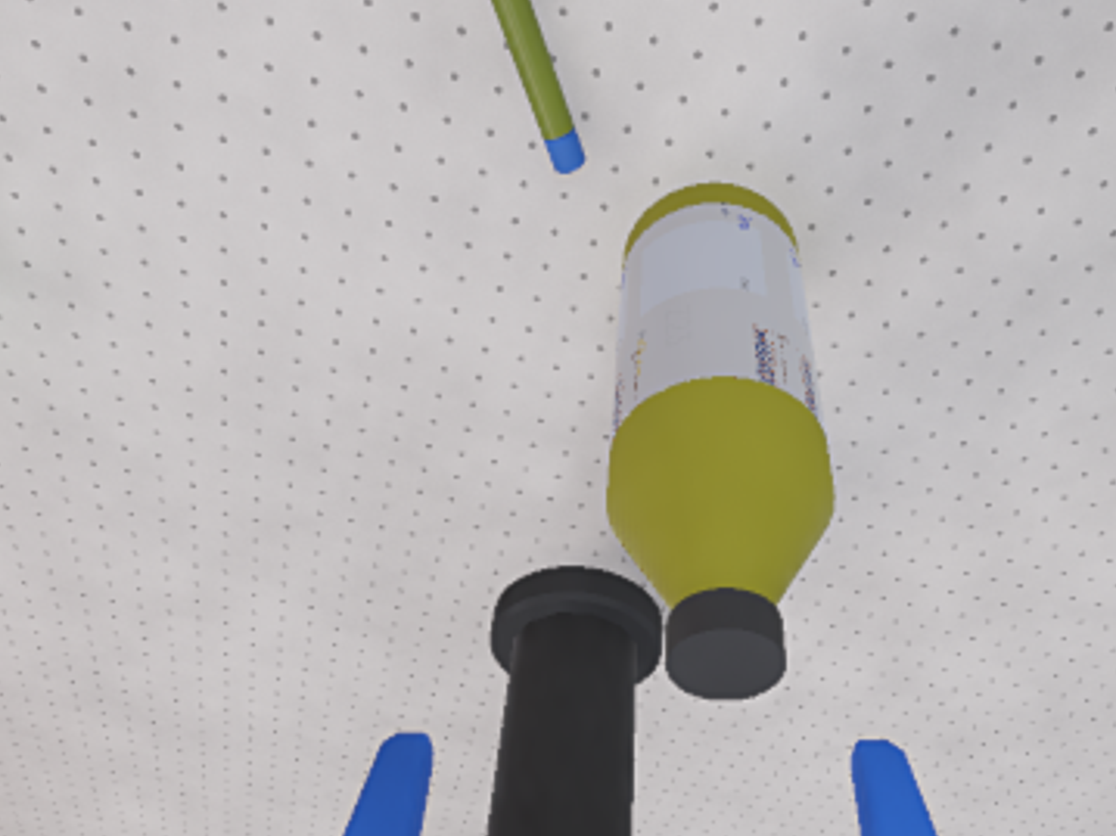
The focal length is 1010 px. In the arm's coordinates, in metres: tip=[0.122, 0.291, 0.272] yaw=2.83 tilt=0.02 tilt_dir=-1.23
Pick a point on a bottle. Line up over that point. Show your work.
Bottle: at (716, 433)
Going straight down, the gripper lands at: (662, 6)
Gap right in the image ≈ 0.017 m
Gap up in the image ≈ -0.059 m
Image right, in the arm's axes = (cos(yaw), sin(yaw)) = (cos(2.83), sin(2.83)) = (-0.952, 0.307)
Image up, in the arm's axes = (-sin(yaw), cos(yaw)) = (-0.307, -0.952)
Move = gap right × image right + gap up × image up = 0.017 × (-0.952, 0.307) + (-0.059) × (-0.307, -0.952) = (0.002, 0.061) m
Target = tip + move = (0.122, 0.291) + (0.002, 0.061) = (0.124, 0.352) m
Distance to move = √(0.002² + 0.061²) = 0.061 m
Lined up before moving (within 0.02 m)? 0.061 ≥ 0.02, so no
